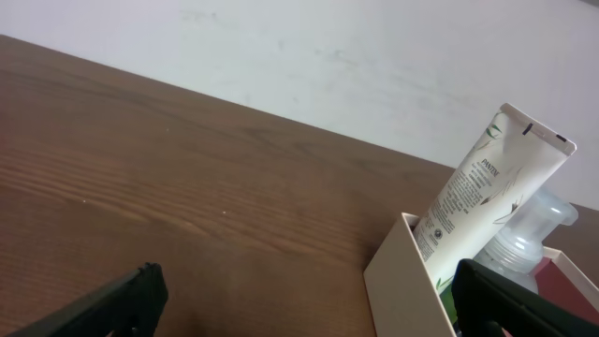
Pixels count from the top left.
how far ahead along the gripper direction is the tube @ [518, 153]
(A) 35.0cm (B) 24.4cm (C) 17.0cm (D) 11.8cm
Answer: (D)
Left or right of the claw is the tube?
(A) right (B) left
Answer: (A)
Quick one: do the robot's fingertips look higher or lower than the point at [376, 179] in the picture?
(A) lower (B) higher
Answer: (A)
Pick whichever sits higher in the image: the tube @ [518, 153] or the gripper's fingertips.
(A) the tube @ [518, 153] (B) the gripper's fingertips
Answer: (A)
